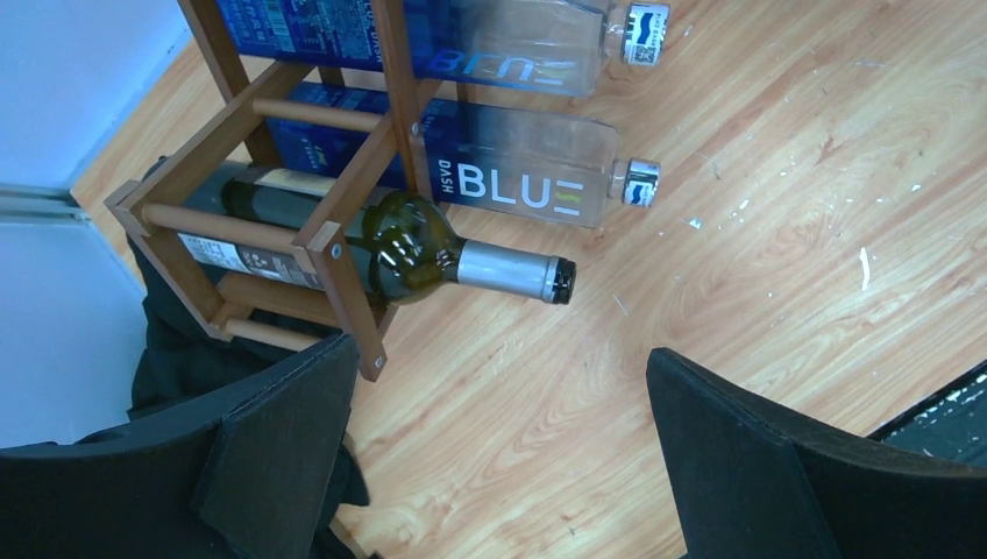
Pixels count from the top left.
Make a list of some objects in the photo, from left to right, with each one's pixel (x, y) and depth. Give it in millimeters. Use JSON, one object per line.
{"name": "wooden wine rack", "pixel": [149, 210], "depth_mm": 263}
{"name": "black cloth", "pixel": [179, 362], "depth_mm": 489}
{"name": "green wine bottle", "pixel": [403, 247], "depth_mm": 299}
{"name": "blue glass bottle", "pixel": [539, 165], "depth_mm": 350}
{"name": "blue glass bottle", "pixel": [555, 47], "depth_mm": 287}

